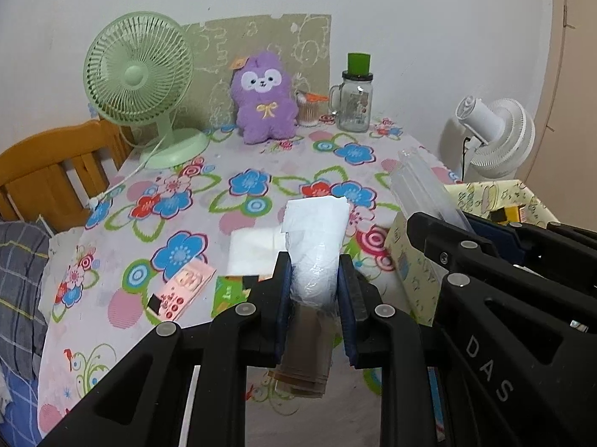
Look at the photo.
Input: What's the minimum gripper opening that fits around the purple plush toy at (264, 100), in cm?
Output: ~13.1 centimeters
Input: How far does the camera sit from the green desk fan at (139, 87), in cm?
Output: ~34.3 centimeters
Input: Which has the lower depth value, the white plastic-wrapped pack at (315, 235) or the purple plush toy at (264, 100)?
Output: The white plastic-wrapped pack
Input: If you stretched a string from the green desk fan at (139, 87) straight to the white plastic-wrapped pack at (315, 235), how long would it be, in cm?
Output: ~41.9 centimeters
